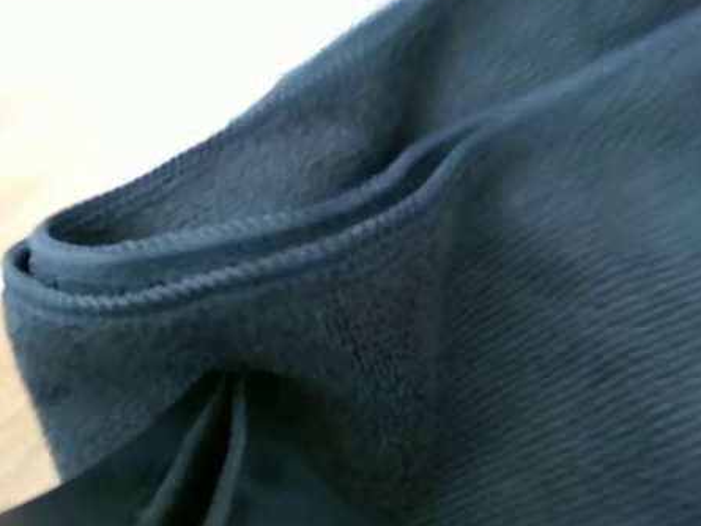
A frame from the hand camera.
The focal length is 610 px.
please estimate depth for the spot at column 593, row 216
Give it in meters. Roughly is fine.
About 0.15 m
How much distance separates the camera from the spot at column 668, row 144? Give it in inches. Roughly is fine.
About 6 in
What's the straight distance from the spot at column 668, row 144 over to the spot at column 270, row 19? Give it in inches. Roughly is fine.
About 6 in
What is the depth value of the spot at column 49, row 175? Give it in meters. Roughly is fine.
About 0.25 m
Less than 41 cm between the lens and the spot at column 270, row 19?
Yes
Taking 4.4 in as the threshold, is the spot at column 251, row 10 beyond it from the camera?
Yes
